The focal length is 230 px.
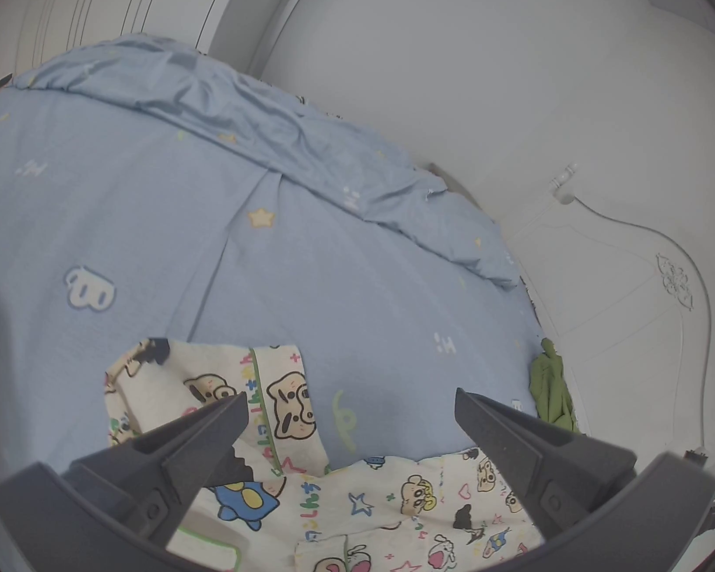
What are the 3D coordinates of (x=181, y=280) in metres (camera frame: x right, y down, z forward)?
(-0.149, -0.004, 0.162)

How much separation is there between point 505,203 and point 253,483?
4.977ft

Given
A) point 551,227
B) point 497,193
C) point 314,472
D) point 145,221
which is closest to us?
point 314,472

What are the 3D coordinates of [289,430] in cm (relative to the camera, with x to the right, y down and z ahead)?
(-5.0, 10.7, 14.7)

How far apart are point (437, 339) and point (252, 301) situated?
0.829 ft

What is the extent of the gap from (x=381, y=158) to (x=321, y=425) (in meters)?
0.50

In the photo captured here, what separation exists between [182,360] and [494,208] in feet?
5.07

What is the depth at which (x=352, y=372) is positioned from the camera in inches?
8.36

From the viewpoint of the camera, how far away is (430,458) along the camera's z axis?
0.629ft

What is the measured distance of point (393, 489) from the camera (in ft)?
0.49

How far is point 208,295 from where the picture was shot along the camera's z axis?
17.1cm

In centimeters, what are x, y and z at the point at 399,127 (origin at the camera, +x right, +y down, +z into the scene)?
(24.8, -91.5, 113.5)

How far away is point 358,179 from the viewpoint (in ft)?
1.26

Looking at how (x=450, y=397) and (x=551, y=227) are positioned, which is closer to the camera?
(x=450, y=397)

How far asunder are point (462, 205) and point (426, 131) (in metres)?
0.85

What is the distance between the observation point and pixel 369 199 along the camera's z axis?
0.39 meters

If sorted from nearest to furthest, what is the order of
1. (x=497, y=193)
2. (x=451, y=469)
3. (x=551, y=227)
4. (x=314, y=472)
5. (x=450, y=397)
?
(x=314, y=472) → (x=451, y=469) → (x=450, y=397) → (x=551, y=227) → (x=497, y=193)

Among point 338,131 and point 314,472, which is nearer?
point 314,472

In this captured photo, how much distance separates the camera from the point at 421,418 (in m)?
0.23

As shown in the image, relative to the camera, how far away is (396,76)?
91.1cm

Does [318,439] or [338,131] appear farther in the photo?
[338,131]

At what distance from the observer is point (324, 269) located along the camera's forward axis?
0.874ft

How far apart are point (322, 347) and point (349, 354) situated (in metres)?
0.03
